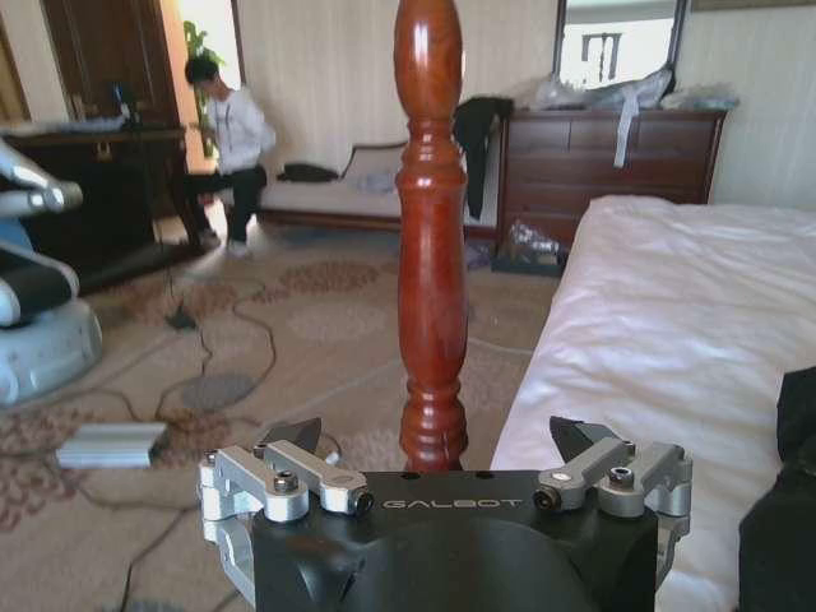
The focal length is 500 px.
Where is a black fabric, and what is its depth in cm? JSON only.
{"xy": [298, 172], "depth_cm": 381.5}
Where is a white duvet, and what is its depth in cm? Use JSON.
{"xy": [681, 319], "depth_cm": 68.4}
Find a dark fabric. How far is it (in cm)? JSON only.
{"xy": [474, 115], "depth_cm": 270.6}
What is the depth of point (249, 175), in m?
3.393
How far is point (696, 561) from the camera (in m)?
0.321
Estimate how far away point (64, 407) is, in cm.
165.1
